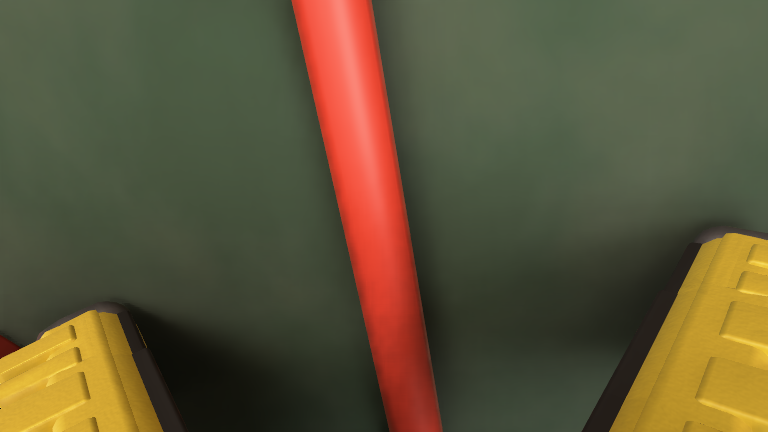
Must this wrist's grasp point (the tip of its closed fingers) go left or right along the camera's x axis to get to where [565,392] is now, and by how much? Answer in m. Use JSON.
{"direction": "right", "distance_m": 0.038}

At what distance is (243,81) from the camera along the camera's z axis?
9.4 centimetres

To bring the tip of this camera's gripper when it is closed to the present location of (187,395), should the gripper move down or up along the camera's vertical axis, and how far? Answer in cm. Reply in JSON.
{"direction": "down", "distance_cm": 1.9}

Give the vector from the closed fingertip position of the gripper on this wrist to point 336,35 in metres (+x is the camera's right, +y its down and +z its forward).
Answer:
(-0.011, -0.050, -0.037)

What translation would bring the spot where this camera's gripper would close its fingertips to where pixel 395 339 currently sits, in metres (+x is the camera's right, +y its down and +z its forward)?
(-0.002, 0.000, -0.012)

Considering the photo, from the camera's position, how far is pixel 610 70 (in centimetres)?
9.1

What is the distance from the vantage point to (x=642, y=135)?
0.096 m

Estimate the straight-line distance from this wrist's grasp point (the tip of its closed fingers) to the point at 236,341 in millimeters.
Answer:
38

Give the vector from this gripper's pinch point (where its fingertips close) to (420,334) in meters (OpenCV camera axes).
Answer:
(0.003, 0.000, -0.010)

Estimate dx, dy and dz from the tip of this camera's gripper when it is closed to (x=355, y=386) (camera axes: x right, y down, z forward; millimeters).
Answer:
(-11, 16, 10)

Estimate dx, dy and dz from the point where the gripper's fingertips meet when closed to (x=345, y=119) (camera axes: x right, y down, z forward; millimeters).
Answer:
(-10, -39, -31)

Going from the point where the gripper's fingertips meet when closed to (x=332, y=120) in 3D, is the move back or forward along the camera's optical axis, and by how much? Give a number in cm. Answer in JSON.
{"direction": "back", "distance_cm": 3.1}

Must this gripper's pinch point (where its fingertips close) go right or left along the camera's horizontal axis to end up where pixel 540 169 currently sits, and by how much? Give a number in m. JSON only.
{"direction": "right", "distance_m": 0.025}

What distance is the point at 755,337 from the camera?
7.3 centimetres

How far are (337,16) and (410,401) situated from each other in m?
0.076

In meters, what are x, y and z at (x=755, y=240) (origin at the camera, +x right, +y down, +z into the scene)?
(0.065, 0.004, 0.094)

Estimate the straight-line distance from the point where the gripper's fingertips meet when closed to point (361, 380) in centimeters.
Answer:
1.9

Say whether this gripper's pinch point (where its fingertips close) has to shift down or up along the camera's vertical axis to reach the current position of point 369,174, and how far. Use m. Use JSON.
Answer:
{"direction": "up", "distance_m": 0.030}
